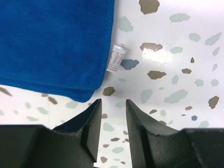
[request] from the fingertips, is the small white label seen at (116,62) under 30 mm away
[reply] no
